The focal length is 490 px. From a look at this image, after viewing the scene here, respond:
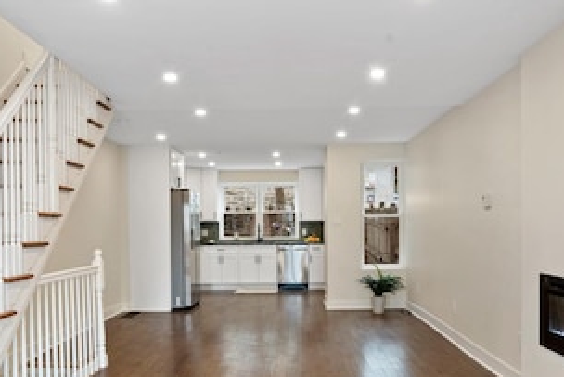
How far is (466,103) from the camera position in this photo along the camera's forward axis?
4.82m

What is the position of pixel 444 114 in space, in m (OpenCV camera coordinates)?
(1.75, -0.78, 5.42)

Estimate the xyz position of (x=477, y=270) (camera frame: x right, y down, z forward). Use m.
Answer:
(1.79, 0.76, 4.45)

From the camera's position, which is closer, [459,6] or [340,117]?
[459,6]

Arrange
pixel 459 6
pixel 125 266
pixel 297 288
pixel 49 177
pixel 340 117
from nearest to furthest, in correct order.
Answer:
1. pixel 459 6
2. pixel 49 177
3. pixel 340 117
4. pixel 125 266
5. pixel 297 288

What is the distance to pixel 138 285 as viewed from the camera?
7.21m

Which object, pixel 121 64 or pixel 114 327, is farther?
pixel 114 327

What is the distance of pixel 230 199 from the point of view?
34.0 feet

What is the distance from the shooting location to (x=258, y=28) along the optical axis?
9.91 feet

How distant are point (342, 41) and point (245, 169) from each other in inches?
280

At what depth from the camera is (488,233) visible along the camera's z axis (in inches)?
165

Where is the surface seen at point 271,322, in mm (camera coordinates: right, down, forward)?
(-136, 1778, 6337)

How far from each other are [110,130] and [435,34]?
438 cm

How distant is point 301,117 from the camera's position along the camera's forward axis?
5470 millimetres

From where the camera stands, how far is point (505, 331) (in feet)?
12.6

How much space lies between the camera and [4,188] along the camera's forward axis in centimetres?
295

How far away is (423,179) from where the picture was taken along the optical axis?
6.32 meters

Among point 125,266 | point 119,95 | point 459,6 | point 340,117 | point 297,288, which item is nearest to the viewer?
point 459,6

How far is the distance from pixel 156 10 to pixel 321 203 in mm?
7508

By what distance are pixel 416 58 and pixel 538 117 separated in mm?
907

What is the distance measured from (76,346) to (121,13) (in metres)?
2.58

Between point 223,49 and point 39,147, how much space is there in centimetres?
147

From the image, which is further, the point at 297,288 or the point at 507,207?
the point at 297,288
